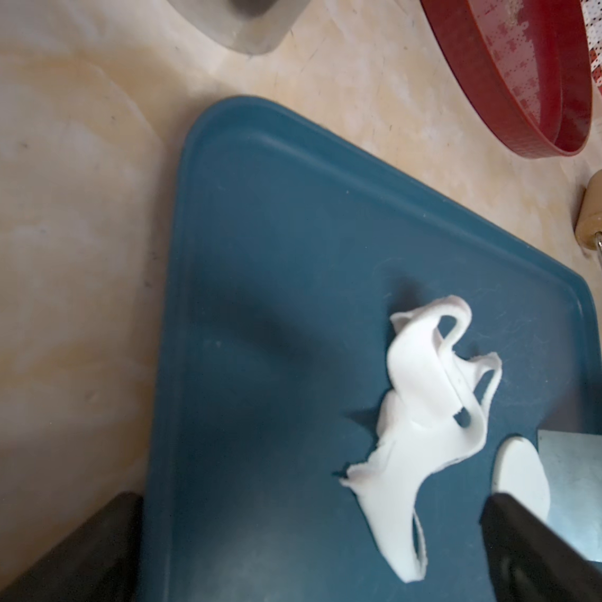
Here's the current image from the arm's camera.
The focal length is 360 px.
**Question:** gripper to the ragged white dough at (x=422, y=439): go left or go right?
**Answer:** Right.

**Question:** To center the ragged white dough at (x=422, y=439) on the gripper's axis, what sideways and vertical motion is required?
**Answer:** 5.0 cm to the right and 3.0 cm down.

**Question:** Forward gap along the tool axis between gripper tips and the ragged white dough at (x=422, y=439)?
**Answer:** 5.5 cm.

